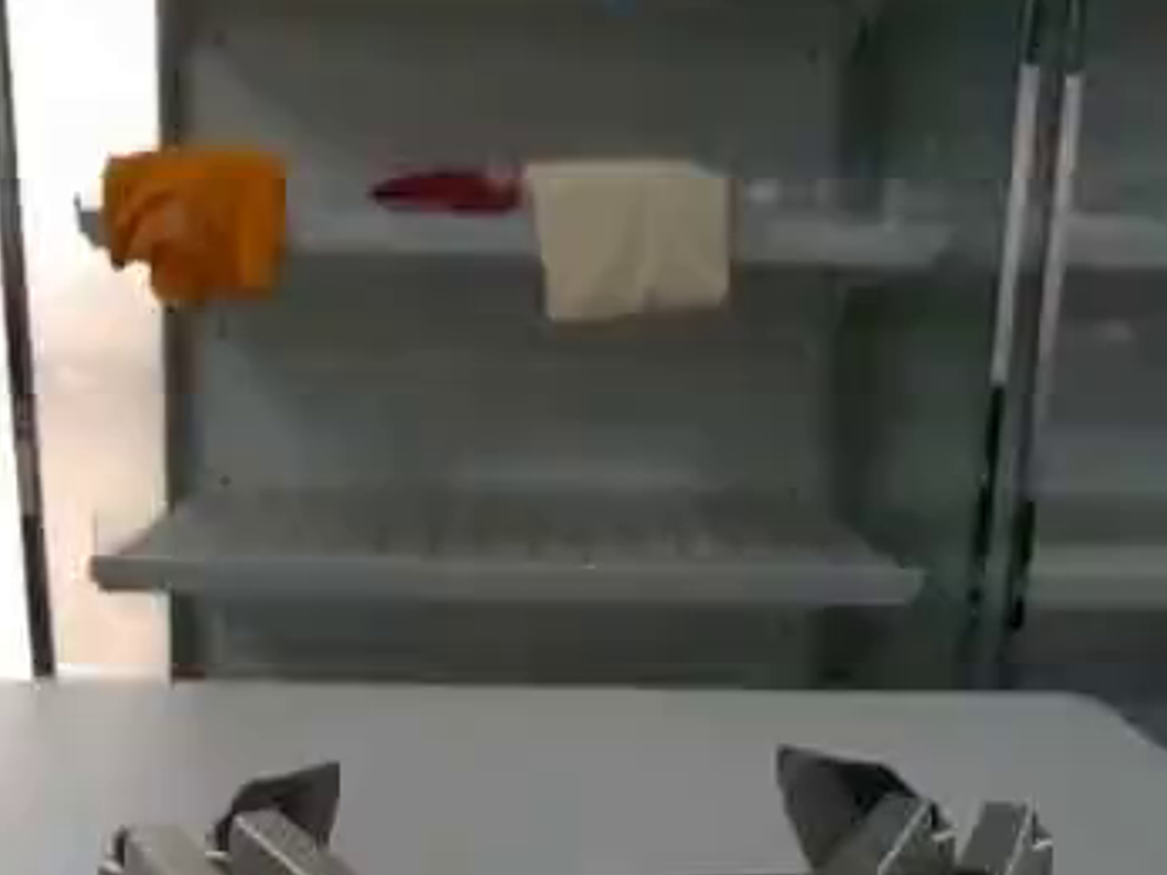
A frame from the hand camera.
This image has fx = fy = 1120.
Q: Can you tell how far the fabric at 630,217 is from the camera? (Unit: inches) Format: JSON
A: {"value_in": 44.8}
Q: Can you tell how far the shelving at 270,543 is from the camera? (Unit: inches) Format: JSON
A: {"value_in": 49.9}
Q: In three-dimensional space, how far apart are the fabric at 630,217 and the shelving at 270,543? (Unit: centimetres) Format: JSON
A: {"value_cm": 53.5}
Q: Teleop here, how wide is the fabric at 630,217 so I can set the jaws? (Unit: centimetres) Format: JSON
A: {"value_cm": 19.3}
